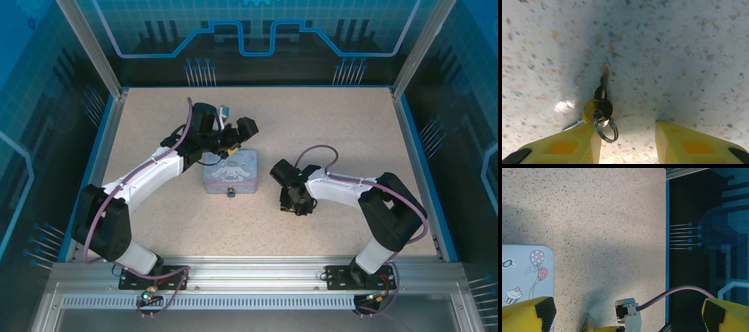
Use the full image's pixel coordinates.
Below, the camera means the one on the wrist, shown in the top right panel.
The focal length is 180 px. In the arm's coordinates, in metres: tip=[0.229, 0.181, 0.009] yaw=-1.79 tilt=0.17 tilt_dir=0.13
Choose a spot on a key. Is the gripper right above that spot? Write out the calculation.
Key: at (602, 90)
Spot straight below the gripper: (628, 129)
Error right in the picture: about -0.012 m
Error up in the picture: about 0.024 m
Picture right, in the arm's axes = (cos(yaw), sin(yaw)) = (cos(-1.79), sin(-1.79)) = (-0.217, -0.976)
Picture up, in the arm's axes = (-sin(yaw), cos(yaw)) = (0.976, -0.217)
Move = error right * picture right + error up * picture up = -0.012 * (-0.217, -0.976) + 0.024 * (0.976, -0.217) = (0.026, 0.007) m
Goal = tip + move = (0.229, 0.181) + (0.026, 0.007) = (0.255, 0.188) m
Length of the move = sqrt(0.026^2 + 0.007^2) = 0.027 m
Lined up (within 0.02 m)? 0.027 >= 0.02, so no
